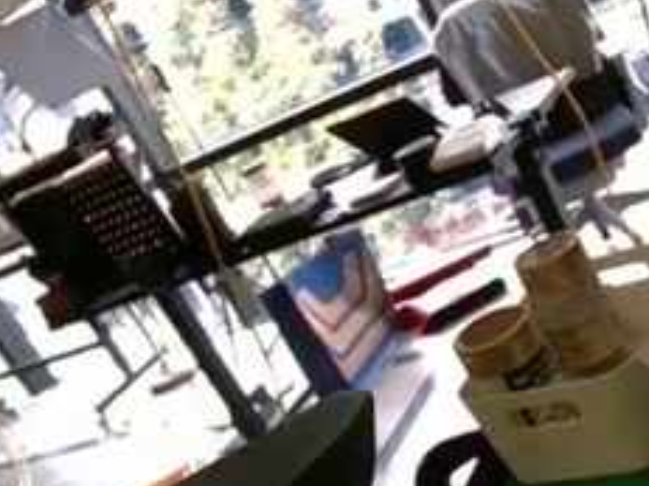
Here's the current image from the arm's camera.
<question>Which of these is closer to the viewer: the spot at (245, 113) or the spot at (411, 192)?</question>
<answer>spot at (411, 192)</answer>
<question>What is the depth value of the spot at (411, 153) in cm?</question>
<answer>230</answer>
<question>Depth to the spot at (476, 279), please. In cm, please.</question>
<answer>362</answer>
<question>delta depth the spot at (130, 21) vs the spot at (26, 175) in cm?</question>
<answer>113</answer>
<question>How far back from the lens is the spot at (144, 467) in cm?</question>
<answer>354</answer>
